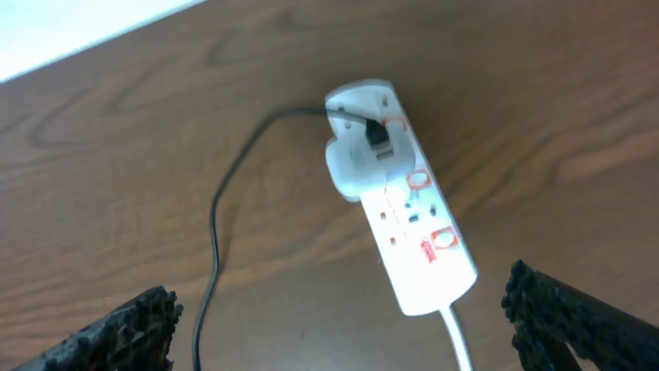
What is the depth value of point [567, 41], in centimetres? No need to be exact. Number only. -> 32
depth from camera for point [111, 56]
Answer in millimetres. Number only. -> 419
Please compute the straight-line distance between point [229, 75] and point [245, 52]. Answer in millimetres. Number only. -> 34
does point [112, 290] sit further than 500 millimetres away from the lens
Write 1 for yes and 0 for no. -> 0
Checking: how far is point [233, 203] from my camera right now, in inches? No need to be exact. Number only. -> 13
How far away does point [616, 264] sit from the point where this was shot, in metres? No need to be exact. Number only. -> 0.26
